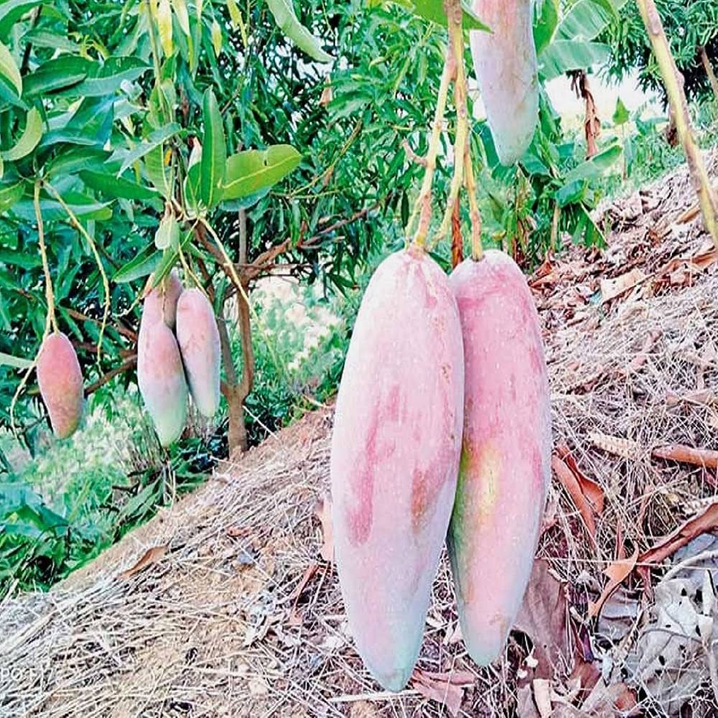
What is the Euclidean distance between the dried leaf on ground at (546, 620) and the fruit stem at (432, 153)? Measure in cm. -> Just about 80.2 cm.
How far into the scene is the elongated pink mango at (395, 457), counting from the camera? Measure in cm. -> 54.6 cm from the camera.
From this vantage point, how far off is the fruit stem at (432, 153)? Measure in cm. -> The fruit stem at (432, 153) sits about 54.4 cm away.
Which is the more faraway one, the surface at (251, 542) or the dried leaf on ground at (546, 620)? -> I'd go with the surface at (251, 542).
Depth estimate for the surface at (208, 355), please. Measure in cm. -> The camera is 90.4 cm from the surface at (208, 355).
Please determine how far apart the surface at (530, 505) and the elongated pink mango at (395, 457) are. Measure in cm. -> I get 7.3 cm.
